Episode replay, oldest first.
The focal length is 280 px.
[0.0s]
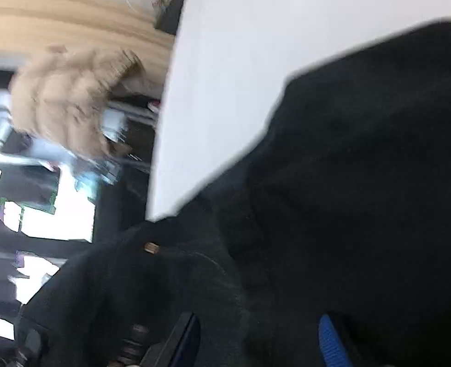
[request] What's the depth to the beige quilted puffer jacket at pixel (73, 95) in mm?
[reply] Somewhere near 1082 millimetres.
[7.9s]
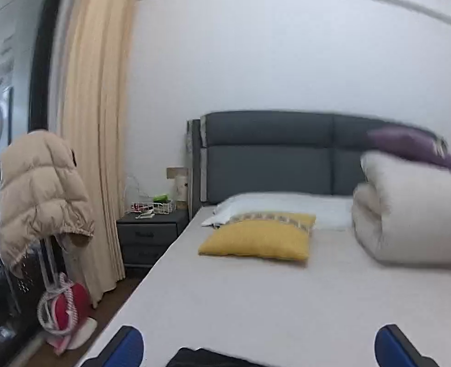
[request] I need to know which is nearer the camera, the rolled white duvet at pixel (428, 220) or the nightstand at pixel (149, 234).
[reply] The rolled white duvet is nearer.
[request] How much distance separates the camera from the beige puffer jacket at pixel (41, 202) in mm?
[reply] Depth: 1102 millimetres.
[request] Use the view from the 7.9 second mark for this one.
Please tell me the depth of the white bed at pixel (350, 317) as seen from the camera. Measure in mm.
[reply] Its depth is about 630 millimetres.
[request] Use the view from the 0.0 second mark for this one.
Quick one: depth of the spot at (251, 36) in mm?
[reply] Depth: 319 millimetres.
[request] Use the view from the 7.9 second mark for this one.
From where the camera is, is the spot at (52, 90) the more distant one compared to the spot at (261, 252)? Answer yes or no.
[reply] Yes
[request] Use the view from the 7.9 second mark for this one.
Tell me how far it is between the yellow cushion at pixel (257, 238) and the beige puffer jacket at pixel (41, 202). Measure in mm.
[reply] Estimated: 998 millimetres.
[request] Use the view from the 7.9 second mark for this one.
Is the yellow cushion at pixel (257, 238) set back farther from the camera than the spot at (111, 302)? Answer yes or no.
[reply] No
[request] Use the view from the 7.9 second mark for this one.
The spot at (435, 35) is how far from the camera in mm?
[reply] The depth is 1637 millimetres.
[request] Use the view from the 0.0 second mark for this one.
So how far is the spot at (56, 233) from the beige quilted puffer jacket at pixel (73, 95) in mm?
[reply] That's roughly 1940 millimetres.
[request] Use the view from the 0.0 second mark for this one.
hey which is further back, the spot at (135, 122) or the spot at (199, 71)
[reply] I think the spot at (135, 122).
